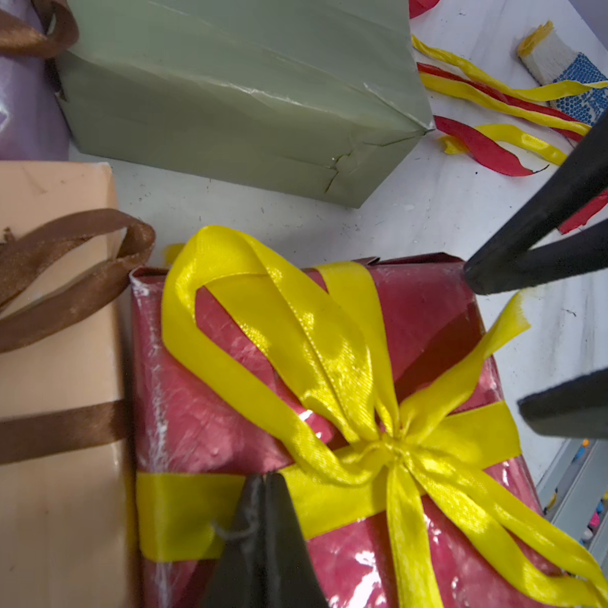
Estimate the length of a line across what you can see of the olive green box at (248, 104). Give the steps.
Physical span: about 17.6 cm
Endpoints: (61, 104), (429, 104)
Span in pixels = 429 - 61 = 368 px
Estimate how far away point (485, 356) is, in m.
0.13
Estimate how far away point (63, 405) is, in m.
0.10
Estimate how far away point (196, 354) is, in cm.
9.5
